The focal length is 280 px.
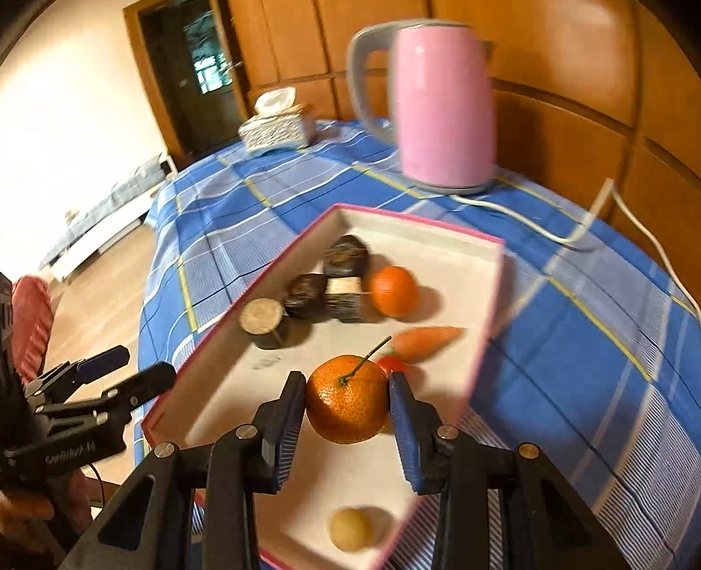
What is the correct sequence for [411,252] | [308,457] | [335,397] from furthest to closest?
[411,252] > [308,457] > [335,397]

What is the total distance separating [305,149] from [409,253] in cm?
44.3

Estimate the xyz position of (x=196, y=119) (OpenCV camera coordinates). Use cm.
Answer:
(-216.5, -240.5, 302.9)

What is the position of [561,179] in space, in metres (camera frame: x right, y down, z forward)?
(0.333, -0.173, 0.325)

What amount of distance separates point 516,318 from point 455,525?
0.202 metres

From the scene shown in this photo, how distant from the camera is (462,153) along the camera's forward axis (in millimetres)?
299

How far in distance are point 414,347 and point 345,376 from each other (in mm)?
78

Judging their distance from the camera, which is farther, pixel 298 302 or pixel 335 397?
pixel 298 302

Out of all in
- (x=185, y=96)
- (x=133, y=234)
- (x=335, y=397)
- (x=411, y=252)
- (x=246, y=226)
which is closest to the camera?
(x=335, y=397)

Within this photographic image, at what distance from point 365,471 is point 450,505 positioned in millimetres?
114

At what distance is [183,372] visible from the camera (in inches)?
6.96

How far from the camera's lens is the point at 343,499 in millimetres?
129

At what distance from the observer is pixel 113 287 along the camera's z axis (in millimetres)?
1296

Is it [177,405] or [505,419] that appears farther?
[177,405]

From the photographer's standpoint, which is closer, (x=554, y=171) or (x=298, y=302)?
(x=298, y=302)

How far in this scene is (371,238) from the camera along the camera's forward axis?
292mm

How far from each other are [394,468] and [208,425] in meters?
0.137

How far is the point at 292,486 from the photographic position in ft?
0.449

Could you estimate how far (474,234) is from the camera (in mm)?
238

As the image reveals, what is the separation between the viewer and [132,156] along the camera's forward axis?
1.702 m

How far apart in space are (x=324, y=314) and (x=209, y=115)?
4.285 m

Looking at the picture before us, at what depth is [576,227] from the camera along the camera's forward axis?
0.890 ft

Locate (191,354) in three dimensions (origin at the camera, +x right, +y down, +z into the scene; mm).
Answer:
(-121, 52, 184)
